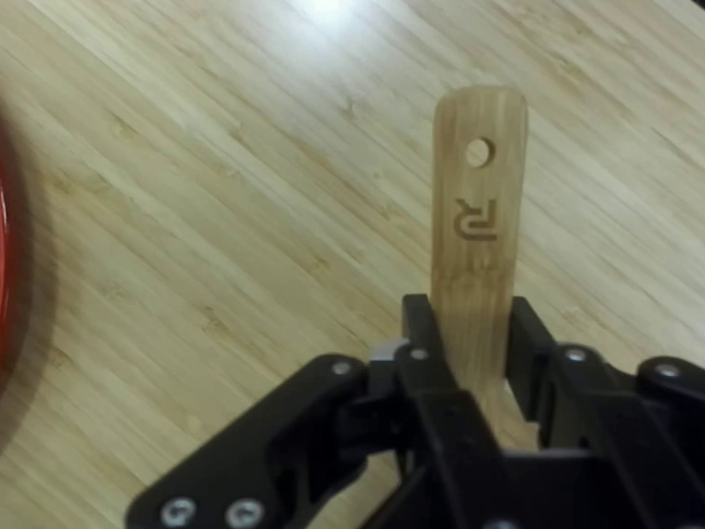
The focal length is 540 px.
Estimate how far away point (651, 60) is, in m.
0.203
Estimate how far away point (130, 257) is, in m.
0.226
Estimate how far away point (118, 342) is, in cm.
22.9
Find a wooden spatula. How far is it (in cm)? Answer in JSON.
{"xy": [479, 127], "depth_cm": 14.0}
